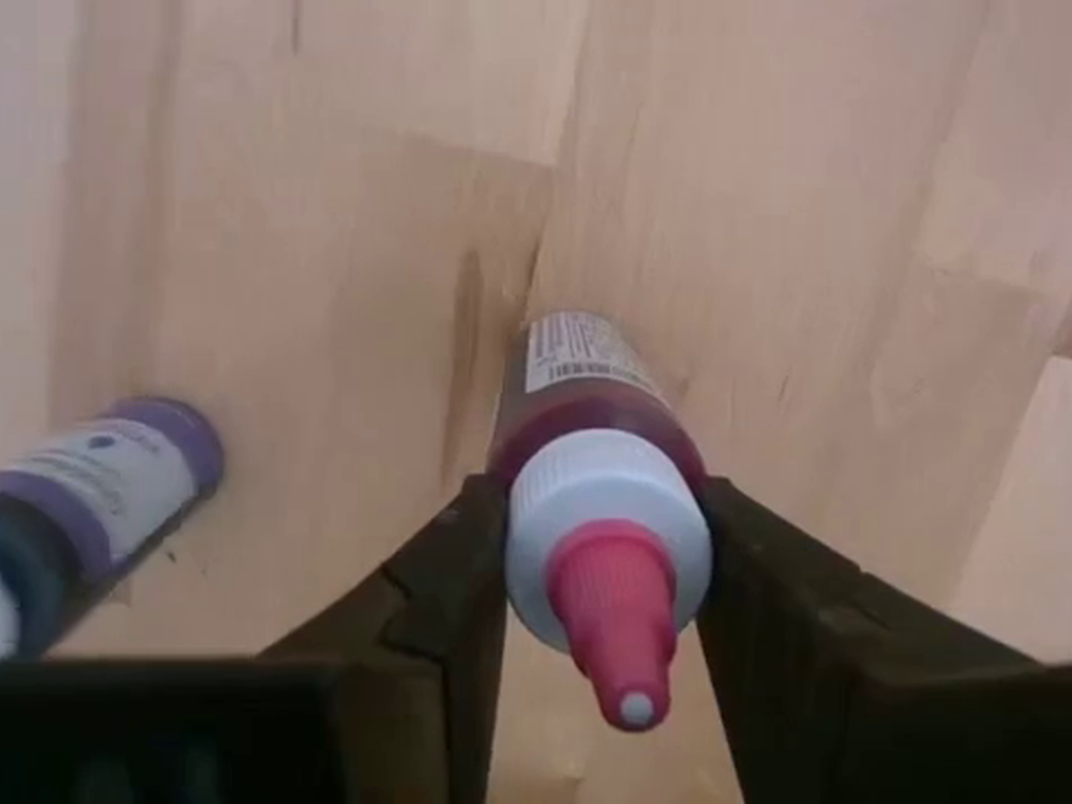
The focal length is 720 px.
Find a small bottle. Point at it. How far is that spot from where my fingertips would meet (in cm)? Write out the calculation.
Where the fingertips would meet: at (607, 526), depth ≈ 10.9 cm
Small bottle: at (595, 458), depth ≈ 9.1 cm
Ahead = object depth - fingertip depth = 9.1 - 10.9 = -1.8 cm
Right of the fingertips ≈ -0.3 cm
Down from the fingertips ≈ -1.2 cm
Total distance = sqrt(ahead^2 + right^2 + down^2) = sqrt((-1.8)^2 + (-0.3)^2 + (-1.2)^2) = 2.2 cm
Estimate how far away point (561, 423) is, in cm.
10.5
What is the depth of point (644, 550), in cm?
8.5
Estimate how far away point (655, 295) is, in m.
0.184
